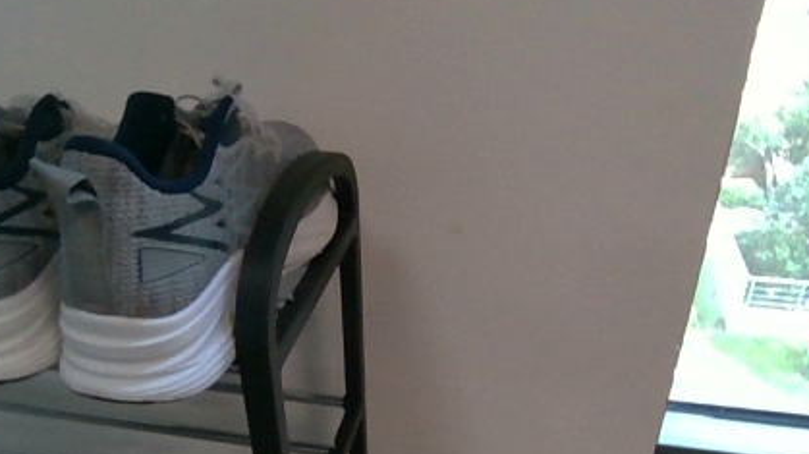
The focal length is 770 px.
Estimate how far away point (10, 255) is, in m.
0.359
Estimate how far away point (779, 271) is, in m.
1.087
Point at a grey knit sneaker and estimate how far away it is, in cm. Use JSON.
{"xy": [157, 201], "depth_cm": 32.6}
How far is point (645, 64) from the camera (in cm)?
49.3
